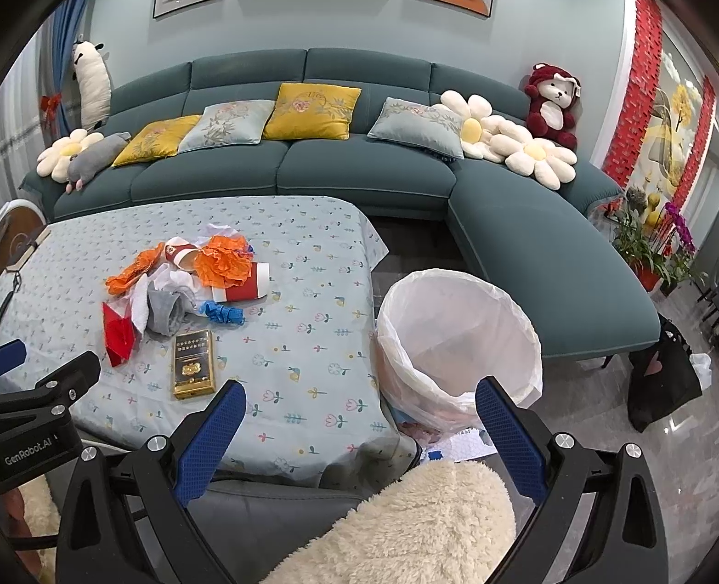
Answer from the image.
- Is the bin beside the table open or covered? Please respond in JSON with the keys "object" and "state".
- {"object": "bin", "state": "open"}
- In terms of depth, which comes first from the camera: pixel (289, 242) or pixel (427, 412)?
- Pixel (427, 412).
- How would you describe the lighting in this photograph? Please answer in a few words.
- Bright, even indoor lighting.
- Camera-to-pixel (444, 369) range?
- 578 millimetres.
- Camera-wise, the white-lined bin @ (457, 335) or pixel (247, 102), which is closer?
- The white-lined bin @ (457, 335).
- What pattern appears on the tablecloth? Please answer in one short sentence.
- The tablecloth has a pattern of small flowers and plants on a pale blue background.
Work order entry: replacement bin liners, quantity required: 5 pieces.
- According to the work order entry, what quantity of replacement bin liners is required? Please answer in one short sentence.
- The work order requires 5 pieces.
